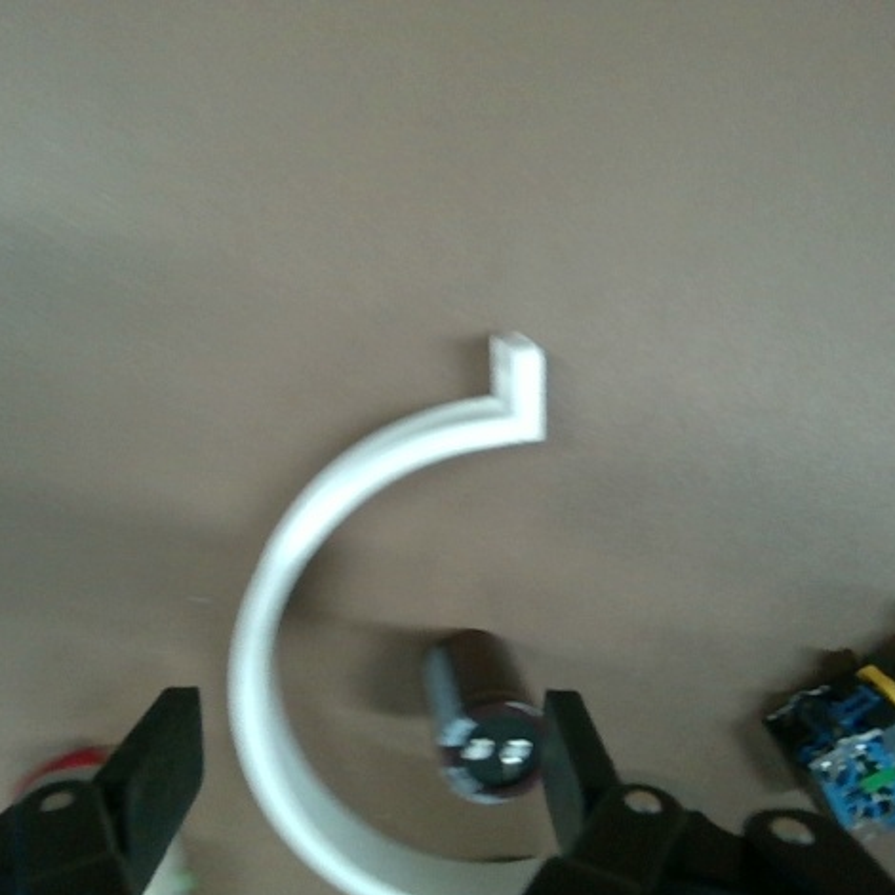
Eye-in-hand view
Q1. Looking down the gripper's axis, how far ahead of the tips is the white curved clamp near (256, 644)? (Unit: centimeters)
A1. Looks like 3.5 centimeters.

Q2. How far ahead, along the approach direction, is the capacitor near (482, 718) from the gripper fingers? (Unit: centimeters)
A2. About 2.0 centimeters along the axis.

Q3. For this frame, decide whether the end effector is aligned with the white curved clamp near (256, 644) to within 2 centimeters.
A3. No

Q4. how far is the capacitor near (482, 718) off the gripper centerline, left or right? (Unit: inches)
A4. 1.0 inches right, roughly.

